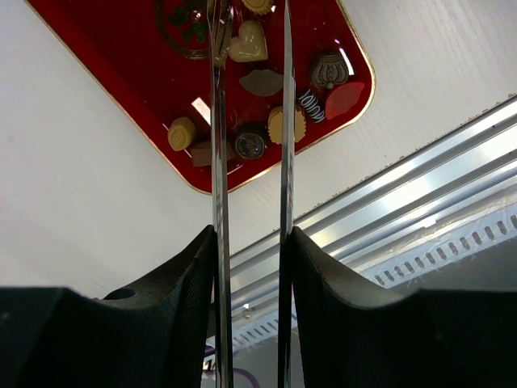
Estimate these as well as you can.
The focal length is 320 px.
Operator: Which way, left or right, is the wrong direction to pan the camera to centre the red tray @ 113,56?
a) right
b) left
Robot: a)
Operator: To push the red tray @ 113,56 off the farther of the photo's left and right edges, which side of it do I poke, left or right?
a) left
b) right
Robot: a)
